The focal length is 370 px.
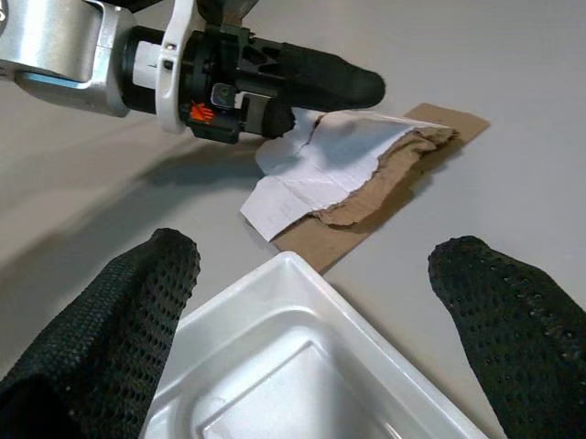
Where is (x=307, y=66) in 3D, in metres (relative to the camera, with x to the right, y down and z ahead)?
(0.010, -0.086, 0.212)

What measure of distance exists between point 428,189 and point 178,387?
0.172m

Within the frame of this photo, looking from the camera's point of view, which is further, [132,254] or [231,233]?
[231,233]

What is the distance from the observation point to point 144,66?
8.61 inches

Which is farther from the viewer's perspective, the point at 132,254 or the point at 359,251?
the point at 359,251

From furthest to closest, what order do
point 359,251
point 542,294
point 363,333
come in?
point 359,251 → point 363,333 → point 542,294

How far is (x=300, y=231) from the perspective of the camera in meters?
0.228

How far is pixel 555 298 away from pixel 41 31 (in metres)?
0.254

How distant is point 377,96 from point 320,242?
0.094 meters

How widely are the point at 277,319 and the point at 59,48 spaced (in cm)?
18.9

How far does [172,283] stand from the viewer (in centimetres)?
8.6

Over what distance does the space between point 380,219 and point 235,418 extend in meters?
0.129

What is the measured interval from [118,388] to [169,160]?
279mm

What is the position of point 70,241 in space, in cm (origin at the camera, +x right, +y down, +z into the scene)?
(-16.8, 1.9, 28.2)

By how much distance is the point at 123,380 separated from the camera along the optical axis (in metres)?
0.065

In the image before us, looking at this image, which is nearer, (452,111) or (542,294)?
(542,294)

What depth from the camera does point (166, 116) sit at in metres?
0.223

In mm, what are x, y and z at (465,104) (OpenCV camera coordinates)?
(129, -82, 269)

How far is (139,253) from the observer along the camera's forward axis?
0.082 m

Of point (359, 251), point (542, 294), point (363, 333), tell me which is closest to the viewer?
point (542, 294)

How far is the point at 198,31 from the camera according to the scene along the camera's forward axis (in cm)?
21.9

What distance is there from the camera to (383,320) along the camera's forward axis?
0.169m

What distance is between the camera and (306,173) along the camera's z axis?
256mm
